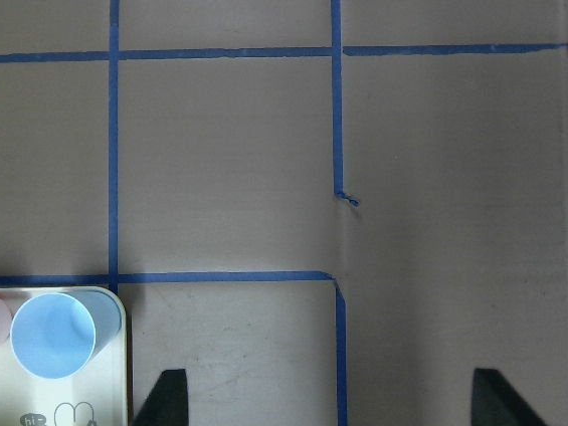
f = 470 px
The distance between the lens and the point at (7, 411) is 49.7 centimeters.
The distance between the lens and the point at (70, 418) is 49.4 centimeters.
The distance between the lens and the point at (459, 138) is 48.7 centimeters.
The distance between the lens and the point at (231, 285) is 49.2 centimeters.
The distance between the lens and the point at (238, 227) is 49.4 centimeters.
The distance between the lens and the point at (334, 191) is 49.0 centimeters.
